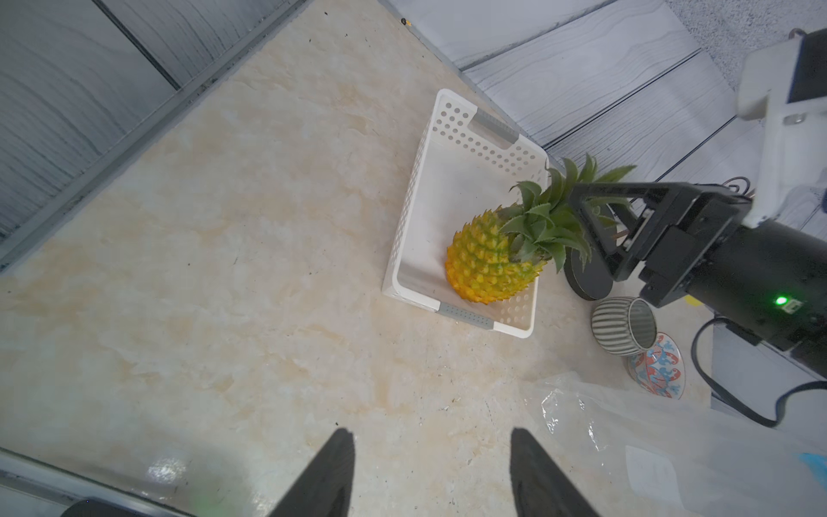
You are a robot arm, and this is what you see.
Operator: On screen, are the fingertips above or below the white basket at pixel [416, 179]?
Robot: below
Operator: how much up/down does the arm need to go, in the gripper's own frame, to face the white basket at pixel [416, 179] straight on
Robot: up: 0.9 inches
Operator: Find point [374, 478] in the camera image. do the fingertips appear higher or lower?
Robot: higher
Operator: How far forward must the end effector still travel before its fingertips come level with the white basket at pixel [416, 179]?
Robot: 12.1 inches
